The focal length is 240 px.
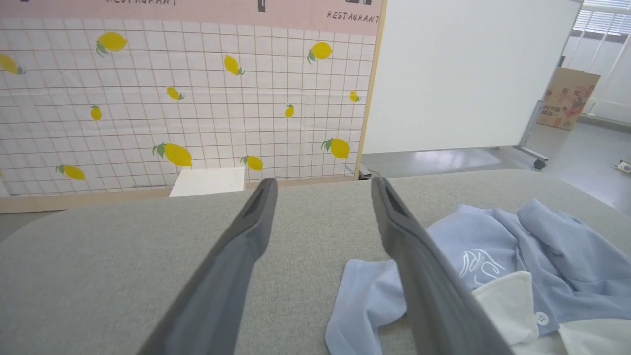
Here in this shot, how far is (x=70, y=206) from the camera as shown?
2.729 ft

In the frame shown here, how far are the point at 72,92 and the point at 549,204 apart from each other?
1.191 metres

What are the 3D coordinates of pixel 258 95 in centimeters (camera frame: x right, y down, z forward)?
(-18.3, -23.7, 79.2)

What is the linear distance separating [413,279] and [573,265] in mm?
294

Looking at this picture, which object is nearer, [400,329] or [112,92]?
[400,329]

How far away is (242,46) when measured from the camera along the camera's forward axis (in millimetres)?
711

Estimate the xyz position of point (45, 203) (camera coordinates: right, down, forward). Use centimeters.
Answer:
(-95.6, 13.1, 80.5)

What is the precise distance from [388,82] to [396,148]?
1.158 feet

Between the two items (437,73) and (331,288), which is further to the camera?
(437,73)

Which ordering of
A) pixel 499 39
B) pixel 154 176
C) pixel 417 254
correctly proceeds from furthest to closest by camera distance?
1. pixel 499 39
2. pixel 154 176
3. pixel 417 254

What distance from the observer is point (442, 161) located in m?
1.387

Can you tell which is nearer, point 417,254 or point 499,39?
point 417,254

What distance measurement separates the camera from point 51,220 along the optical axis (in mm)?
337

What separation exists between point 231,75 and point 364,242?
2.172ft

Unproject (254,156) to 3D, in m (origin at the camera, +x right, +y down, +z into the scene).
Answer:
(-0.223, -0.044, 0.894)

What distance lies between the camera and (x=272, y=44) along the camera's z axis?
2.387ft

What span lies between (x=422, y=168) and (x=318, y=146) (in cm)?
68.5

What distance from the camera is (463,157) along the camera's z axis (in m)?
1.450

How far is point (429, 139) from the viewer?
1.270m

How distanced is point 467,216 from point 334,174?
750 mm

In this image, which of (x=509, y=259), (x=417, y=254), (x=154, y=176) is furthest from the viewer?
(x=154, y=176)

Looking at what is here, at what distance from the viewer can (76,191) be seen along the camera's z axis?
0.809m

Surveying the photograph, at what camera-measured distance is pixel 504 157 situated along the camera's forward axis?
1.486m
